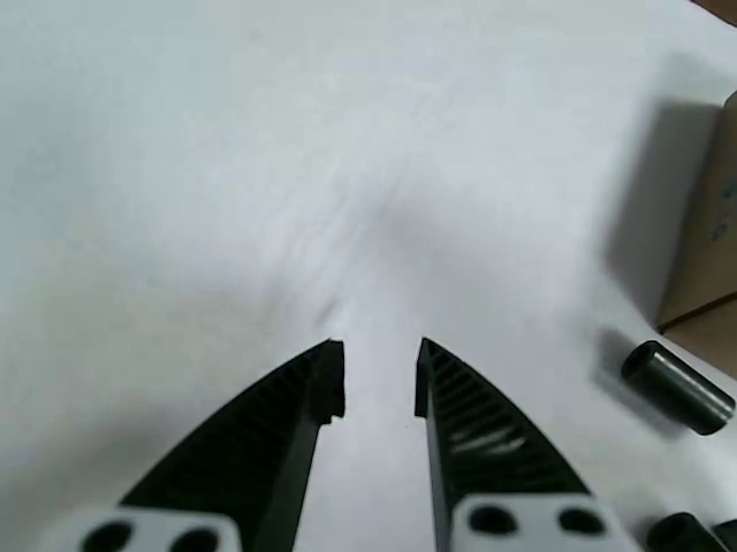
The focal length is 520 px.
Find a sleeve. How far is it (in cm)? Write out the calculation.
Pixel: (678, 388)
Edge pixels: (661, 411), (692, 369)
Size in the image = √((692 − 661)² + (411 − 369)²) = 52 px
Physical size ≈ 1.9 cm
Depth = focal length × physical size ÷ size in the image = 520 × 1.9 ÷ 52 = 19.0 cm
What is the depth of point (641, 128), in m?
0.256
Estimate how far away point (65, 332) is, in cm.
16.2
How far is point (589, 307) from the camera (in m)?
0.206
